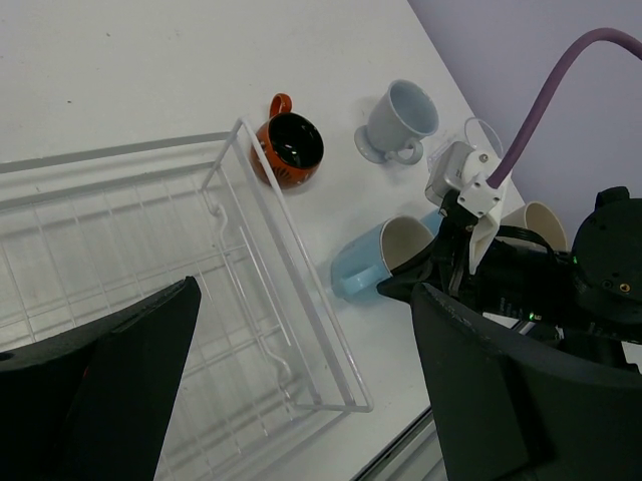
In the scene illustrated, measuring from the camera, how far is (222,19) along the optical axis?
53.2 cm

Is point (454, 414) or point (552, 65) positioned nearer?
point (454, 414)

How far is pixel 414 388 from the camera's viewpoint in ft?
1.57

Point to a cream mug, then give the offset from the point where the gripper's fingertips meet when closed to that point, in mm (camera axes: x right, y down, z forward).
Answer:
(542,223), offset (314, -44, 391)

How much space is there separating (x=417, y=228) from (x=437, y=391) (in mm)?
315

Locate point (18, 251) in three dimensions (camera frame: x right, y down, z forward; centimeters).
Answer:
(-25.5, 0.7, 32.9)

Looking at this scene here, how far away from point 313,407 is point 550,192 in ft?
2.10

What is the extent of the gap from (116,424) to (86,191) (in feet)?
1.12

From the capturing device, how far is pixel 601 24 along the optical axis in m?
0.62

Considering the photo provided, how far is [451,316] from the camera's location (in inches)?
4.25

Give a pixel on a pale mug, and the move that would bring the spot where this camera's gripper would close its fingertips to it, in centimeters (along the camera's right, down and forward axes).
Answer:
[399, 120], offset (10.7, -17.2, 34.3)

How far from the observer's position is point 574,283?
0.750 ft

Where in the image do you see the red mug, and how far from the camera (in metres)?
(289, 150), 0.488 metres

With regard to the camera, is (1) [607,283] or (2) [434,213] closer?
(1) [607,283]

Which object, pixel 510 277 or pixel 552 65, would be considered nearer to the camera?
pixel 510 277

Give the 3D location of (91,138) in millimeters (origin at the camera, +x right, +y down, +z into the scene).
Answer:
(-229, -105, 391)

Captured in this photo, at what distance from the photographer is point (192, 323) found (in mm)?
146

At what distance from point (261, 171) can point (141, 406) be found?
0.38 meters

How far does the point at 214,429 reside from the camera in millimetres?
356

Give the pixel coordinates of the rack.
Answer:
(120,149)

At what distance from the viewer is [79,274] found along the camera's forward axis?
346mm
